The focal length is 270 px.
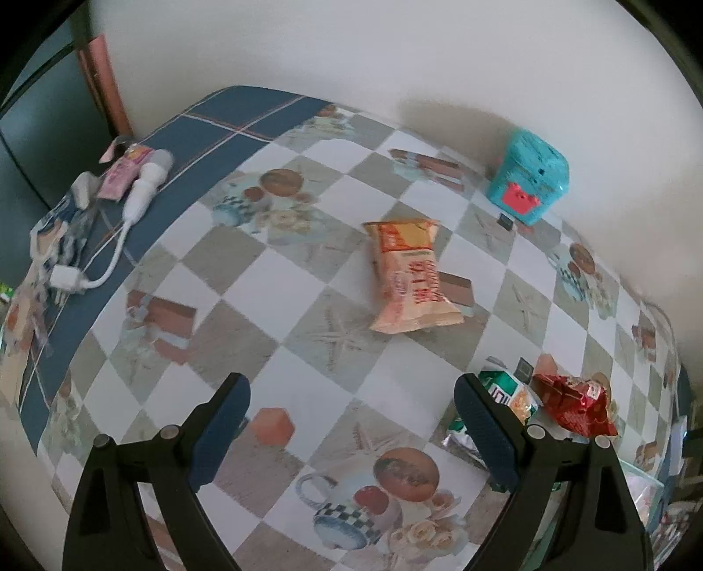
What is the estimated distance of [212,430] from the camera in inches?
2.85

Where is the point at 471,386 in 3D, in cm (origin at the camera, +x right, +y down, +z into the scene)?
(4.8, 3.3, 9.5)

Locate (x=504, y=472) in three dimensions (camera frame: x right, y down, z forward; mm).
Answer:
(48, 53, 61)

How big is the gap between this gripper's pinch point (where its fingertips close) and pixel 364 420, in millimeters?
72

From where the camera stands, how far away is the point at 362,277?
0.744ft

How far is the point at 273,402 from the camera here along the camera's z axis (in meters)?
0.181

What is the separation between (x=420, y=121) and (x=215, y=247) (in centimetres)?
31.9

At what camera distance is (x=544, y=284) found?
0.241m

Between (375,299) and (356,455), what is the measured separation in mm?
123

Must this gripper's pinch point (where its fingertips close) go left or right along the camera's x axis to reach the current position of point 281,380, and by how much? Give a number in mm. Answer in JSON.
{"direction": "left", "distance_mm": 50}

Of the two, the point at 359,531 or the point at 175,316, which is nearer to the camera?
the point at 359,531

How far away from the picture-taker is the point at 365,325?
0.210 meters

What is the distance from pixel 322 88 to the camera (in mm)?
340

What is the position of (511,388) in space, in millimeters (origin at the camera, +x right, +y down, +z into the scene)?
(119, 63, 166)

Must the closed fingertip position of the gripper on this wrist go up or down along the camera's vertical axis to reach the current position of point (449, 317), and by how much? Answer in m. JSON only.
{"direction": "up", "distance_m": 0.024}

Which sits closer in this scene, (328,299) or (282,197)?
(328,299)

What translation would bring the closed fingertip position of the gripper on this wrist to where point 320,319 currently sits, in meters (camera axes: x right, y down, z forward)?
(-0.023, -0.021, 0.079)

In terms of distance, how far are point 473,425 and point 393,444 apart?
0.105 m

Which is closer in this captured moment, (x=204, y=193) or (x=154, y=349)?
(x=154, y=349)

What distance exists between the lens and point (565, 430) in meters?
0.178

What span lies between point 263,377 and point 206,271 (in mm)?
111

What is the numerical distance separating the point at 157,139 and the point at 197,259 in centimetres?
31.6

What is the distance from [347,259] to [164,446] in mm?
200

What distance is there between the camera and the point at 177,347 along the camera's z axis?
190 mm

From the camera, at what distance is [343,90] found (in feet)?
1.076

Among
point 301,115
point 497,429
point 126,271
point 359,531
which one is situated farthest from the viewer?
point 301,115

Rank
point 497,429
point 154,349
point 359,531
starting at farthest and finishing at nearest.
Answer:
point 154,349 > point 359,531 > point 497,429
